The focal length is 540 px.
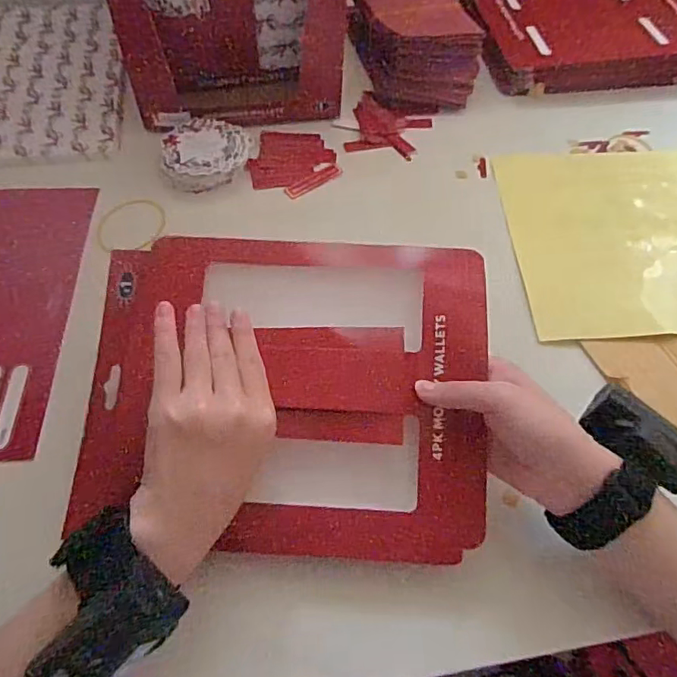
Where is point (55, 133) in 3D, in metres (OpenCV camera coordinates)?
(-0.277, -0.201, 0.529)

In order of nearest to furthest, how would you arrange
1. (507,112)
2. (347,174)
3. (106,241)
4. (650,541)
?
(650,541) < (106,241) < (347,174) < (507,112)

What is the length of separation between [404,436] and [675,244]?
0.339 m

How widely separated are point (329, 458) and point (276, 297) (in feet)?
0.366

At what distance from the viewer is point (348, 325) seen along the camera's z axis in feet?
1.176

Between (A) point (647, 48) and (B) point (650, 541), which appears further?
(A) point (647, 48)

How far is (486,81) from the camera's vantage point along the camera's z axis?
606mm

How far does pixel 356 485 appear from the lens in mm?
333

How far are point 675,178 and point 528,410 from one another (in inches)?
15.03

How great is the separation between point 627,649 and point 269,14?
1.921ft

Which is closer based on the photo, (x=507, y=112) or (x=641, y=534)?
(x=641, y=534)

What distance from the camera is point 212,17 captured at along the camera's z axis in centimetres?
50.6

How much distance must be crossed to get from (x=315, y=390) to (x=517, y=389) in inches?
4.76

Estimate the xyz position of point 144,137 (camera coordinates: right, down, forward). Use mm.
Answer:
(-191, -197, 532)

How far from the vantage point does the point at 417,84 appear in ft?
1.831

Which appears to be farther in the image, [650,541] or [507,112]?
[507,112]

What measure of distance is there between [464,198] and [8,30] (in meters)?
0.547

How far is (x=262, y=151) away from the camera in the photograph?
0.535 m

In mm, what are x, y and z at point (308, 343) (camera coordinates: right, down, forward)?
(-19, 3, 351)

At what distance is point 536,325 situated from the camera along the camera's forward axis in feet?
1.436

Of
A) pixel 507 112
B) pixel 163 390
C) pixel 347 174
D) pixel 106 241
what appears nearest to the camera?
pixel 163 390

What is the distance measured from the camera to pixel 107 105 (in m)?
0.553

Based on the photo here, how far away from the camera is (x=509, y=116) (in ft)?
1.914
